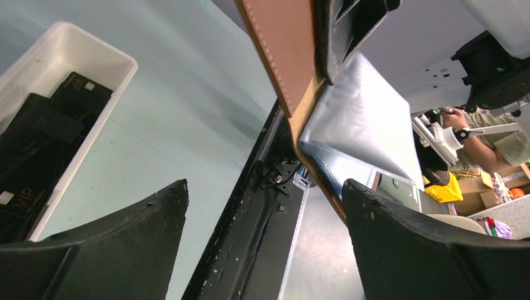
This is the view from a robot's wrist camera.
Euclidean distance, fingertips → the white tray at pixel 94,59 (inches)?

I'd put it at 13.4 in.

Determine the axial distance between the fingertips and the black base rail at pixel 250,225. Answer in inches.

4.2 in more.

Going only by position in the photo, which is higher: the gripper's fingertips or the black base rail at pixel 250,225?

The gripper's fingertips are higher in the photo.

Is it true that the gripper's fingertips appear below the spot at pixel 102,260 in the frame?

No.

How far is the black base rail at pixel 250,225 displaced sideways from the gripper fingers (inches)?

Maybe 1.0 in left.

